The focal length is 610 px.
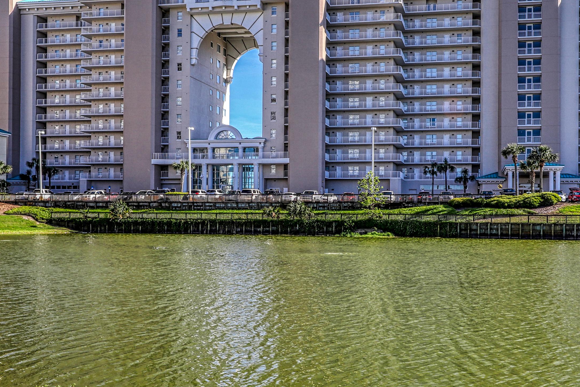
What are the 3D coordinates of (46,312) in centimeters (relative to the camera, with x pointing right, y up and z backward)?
(-810, -396, -2075)

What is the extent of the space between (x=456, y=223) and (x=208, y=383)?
43.0 m

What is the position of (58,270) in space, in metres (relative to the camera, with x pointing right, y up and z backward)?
(-11.69, -3.88, -31.44)

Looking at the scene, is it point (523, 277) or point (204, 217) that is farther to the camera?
point (204, 217)

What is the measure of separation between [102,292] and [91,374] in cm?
1115

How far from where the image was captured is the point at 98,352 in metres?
15.9

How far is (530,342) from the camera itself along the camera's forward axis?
16.9 metres

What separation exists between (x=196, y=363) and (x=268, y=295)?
380 inches

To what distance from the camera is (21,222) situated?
61.5 m

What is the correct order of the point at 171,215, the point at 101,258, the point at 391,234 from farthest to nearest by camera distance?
the point at 171,215 → the point at 391,234 → the point at 101,258

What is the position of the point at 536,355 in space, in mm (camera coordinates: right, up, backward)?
(6406, -4196, -15645)

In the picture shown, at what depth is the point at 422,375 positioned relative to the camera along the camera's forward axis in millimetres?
14040

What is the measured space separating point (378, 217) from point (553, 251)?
18.0m

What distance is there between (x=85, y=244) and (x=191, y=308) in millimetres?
28682

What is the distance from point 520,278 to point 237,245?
23.8 m

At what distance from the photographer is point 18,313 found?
811 inches

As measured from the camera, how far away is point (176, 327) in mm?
18721

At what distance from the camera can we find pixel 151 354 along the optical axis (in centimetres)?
1572

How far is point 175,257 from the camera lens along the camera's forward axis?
38365 millimetres

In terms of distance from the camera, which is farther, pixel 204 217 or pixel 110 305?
pixel 204 217

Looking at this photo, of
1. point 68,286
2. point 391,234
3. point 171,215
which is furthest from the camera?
point 171,215

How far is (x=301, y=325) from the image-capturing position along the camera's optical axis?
19079mm
